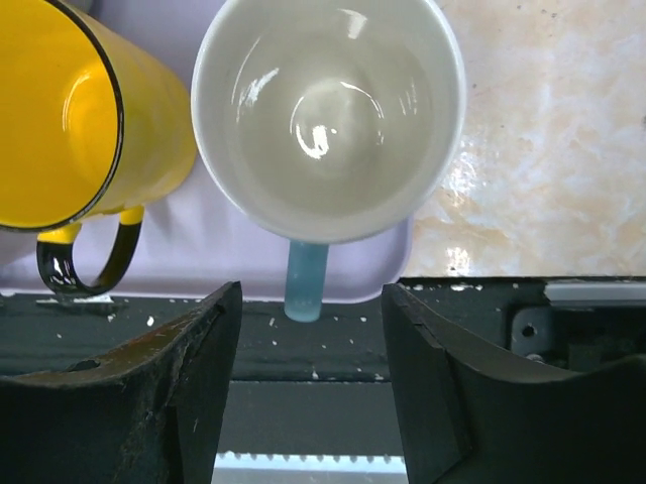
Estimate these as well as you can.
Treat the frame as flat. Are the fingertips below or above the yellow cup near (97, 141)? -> below
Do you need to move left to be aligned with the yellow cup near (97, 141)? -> yes
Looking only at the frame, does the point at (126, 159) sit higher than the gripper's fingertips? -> yes
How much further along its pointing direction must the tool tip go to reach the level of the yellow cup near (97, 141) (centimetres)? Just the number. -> 10.5
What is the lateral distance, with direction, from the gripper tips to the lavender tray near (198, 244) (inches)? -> 2.8 to the left
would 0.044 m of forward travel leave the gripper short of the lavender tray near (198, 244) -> yes
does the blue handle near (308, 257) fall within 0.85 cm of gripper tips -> no
